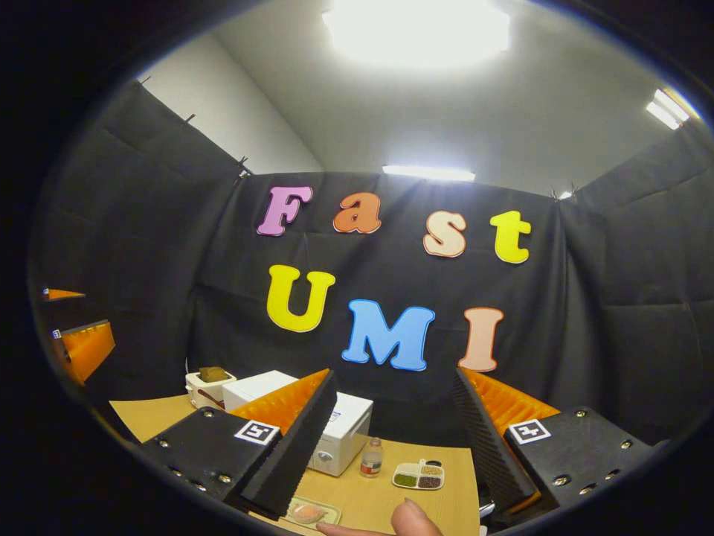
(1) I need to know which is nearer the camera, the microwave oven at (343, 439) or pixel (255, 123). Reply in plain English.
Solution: Out of the microwave oven at (343, 439) and pixel (255, 123), closest to the camera is the microwave oven at (343, 439).
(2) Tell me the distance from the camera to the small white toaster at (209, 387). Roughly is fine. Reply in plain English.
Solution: The depth of the small white toaster at (209, 387) is 56 centimeters.
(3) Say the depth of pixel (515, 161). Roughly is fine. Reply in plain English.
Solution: The image puts pixel (515, 161) at a depth of 189 centimeters.
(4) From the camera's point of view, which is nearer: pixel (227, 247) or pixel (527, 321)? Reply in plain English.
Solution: Of the two, pixel (227, 247) and pixel (527, 321), the one nearest the camera is pixel (527, 321).
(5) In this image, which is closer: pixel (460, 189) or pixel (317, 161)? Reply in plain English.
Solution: Of pixel (317, 161) and pixel (460, 189), the one nearer the lens is pixel (460, 189).
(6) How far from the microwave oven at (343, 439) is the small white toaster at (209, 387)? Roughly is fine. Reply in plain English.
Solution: The 3D distance between the small white toaster at (209, 387) and the microwave oven at (343, 439) comes to 46 centimeters.
